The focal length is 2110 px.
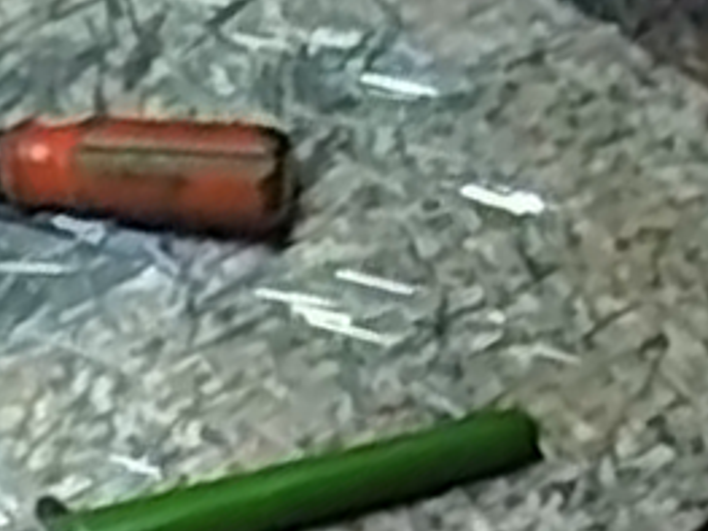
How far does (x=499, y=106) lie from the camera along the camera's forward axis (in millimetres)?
497

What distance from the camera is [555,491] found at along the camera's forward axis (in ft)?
1.389

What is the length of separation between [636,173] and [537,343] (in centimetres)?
5.8

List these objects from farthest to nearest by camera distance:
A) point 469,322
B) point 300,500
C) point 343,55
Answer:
point 343,55 → point 469,322 → point 300,500

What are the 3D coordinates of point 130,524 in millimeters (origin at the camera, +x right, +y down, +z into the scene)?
(-42, 49, 397)

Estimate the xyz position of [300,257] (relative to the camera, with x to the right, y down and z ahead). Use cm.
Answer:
(-1.2, -0.2, 46.3)

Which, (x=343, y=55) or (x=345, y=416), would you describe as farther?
(x=343, y=55)

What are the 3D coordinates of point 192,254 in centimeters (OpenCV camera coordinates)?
(-3.5, -0.2, 46.1)

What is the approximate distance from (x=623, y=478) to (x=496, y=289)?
0.055 metres

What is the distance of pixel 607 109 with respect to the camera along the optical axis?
0.497 meters

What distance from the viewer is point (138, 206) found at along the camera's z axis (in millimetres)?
452

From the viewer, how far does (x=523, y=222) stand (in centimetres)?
47.3

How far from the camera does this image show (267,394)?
1.431 feet

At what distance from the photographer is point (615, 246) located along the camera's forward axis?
0.470 m

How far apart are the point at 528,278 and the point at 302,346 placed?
5.3cm

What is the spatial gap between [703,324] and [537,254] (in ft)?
0.131

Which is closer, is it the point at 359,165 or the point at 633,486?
the point at 633,486

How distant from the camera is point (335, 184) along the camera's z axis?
1.565 feet

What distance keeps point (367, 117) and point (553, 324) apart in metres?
0.073

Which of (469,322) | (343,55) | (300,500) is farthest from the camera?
(343,55)

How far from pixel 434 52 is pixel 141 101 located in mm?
71

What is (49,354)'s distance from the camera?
0.440 meters

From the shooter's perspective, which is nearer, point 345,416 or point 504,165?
point 345,416
